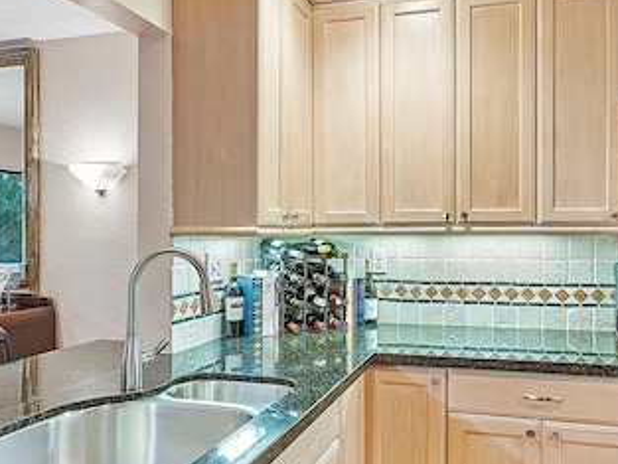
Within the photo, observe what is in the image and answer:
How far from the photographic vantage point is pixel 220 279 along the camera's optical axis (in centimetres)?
244

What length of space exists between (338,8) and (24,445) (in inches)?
77.8

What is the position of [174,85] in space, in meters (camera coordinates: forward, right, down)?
(2.20, -0.47, -0.51)

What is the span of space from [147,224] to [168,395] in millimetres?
688

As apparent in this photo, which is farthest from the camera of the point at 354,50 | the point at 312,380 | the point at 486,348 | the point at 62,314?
the point at 62,314

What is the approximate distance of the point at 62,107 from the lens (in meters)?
3.64

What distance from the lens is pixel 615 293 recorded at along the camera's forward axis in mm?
2435

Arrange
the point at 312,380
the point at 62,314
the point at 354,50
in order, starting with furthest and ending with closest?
1. the point at 62,314
2. the point at 354,50
3. the point at 312,380

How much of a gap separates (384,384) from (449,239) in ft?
2.76

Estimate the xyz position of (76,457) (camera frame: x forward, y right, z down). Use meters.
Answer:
(1.53, -0.56, 0.55)

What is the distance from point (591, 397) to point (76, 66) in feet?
10.5

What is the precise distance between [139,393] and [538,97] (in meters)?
1.75

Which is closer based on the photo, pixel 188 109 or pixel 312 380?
pixel 312 380

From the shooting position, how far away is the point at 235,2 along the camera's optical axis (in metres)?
2.10

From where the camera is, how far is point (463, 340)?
92.1 inches

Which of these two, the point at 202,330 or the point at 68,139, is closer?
the point at 202,330

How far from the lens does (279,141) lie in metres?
2.27

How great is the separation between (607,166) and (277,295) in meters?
1.37

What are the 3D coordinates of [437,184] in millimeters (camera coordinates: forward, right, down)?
(2419, 523, -191)

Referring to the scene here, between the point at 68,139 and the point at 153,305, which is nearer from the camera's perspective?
the point at 153,305

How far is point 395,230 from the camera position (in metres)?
2.49

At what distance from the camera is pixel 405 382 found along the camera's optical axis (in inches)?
83.0

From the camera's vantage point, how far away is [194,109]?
2170mm
